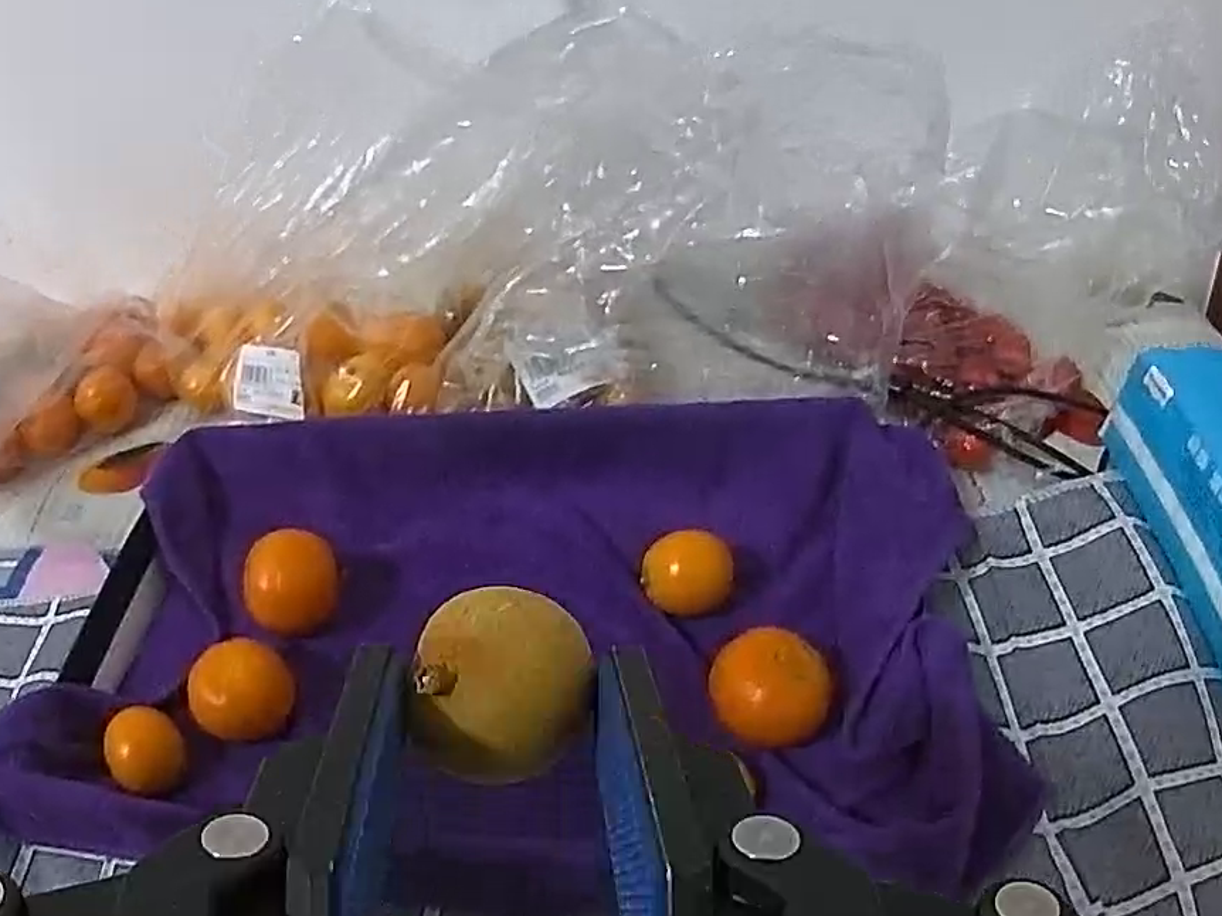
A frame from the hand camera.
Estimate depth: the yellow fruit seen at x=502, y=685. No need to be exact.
It's 0.11 metres away.

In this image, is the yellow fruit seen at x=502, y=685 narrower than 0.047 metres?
Yes

